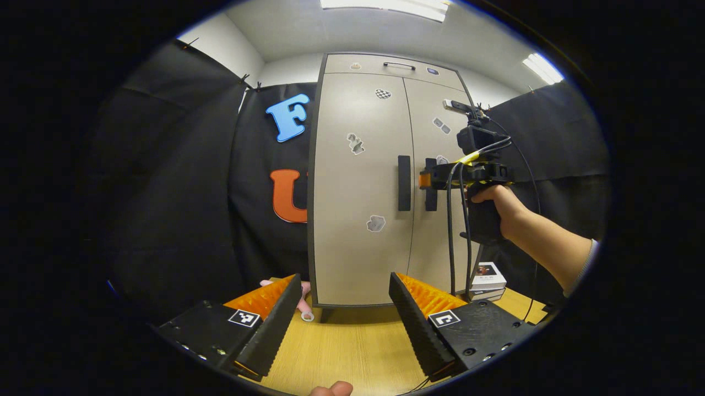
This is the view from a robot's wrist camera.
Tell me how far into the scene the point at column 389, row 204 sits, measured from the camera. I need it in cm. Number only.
40.5
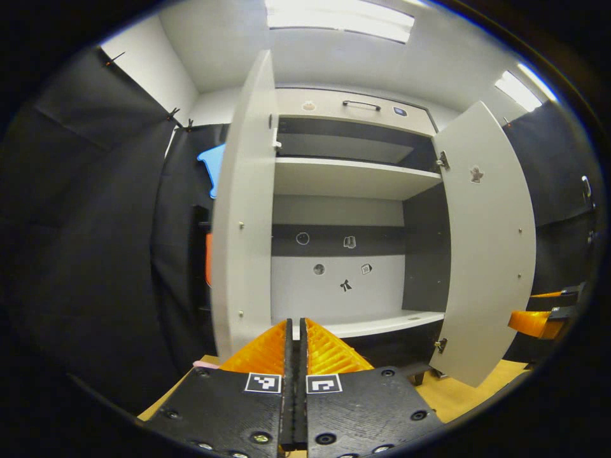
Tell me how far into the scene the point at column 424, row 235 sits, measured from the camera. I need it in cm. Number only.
55.4
